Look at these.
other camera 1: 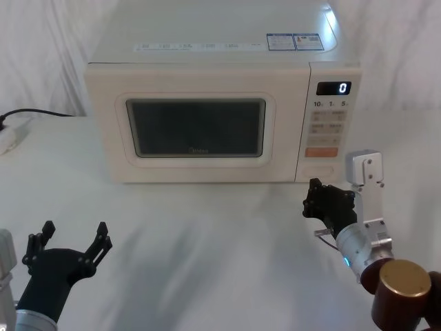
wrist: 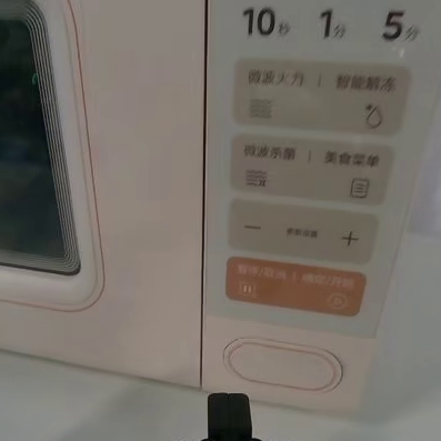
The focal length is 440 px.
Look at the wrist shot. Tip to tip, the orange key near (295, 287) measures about 5.8cm.
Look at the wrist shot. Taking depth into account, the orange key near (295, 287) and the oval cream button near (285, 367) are 4.7cm apart.
